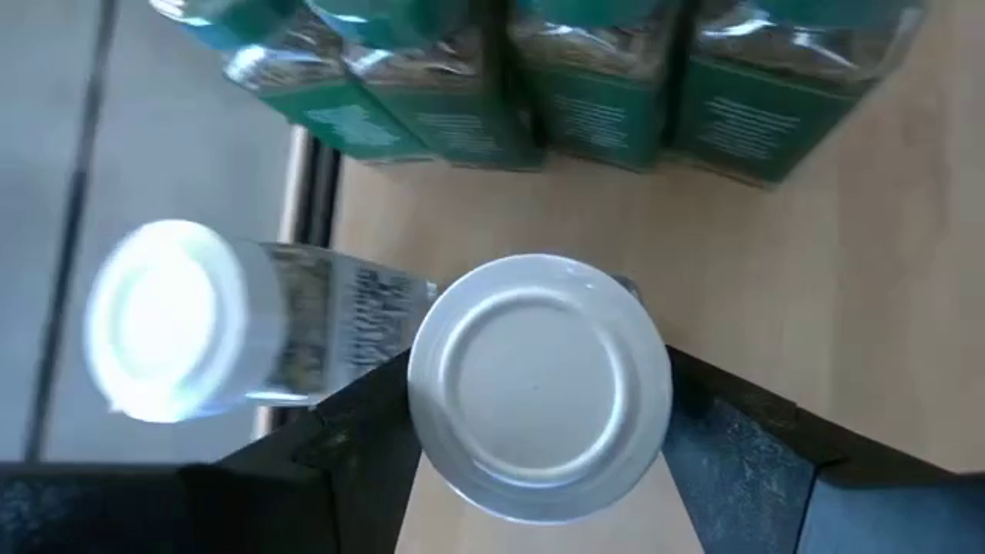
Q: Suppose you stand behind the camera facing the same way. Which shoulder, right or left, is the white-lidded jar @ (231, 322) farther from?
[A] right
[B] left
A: A
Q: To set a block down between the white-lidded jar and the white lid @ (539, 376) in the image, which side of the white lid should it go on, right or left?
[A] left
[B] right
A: A
